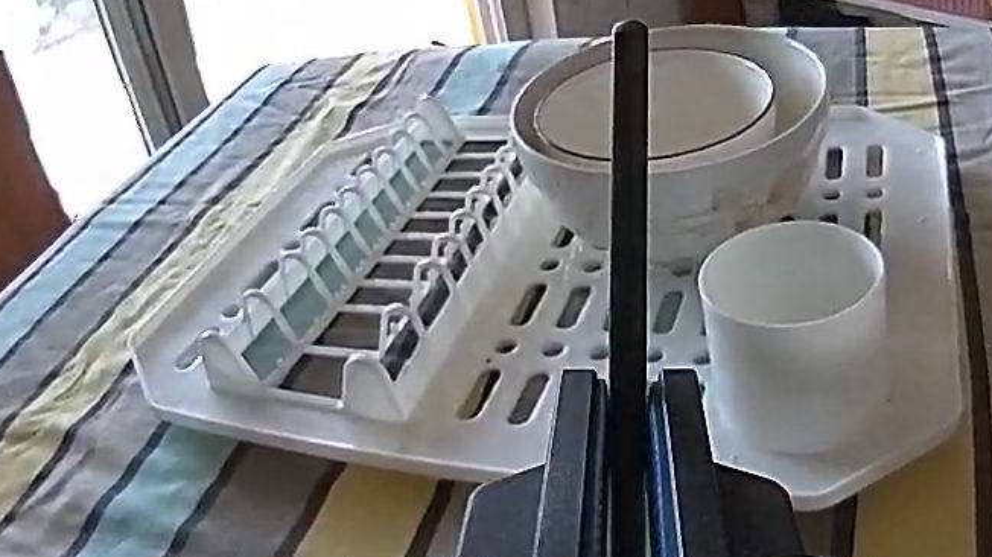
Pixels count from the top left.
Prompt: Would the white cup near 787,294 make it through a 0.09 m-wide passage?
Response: yep

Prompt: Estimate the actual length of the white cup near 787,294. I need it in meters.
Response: 0.090 m

